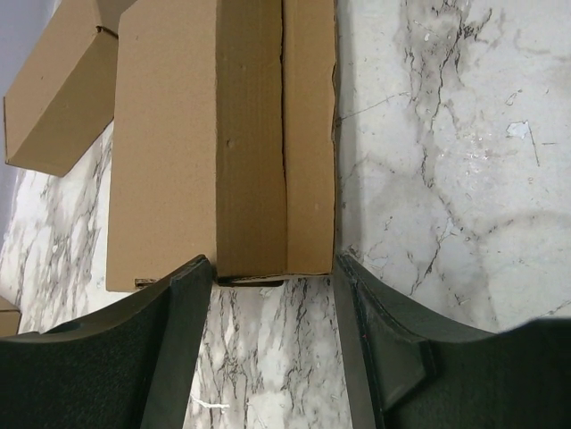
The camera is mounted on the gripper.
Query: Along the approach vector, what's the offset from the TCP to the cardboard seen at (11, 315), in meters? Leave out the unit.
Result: 0.083
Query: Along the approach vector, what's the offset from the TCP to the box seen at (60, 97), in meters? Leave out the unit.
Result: 0.188
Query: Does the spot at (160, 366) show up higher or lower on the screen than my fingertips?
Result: lower
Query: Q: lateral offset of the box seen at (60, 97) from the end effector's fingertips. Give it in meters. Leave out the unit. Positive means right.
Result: -0.185
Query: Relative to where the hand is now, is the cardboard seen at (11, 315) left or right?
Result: left
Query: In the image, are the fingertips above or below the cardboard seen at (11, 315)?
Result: above
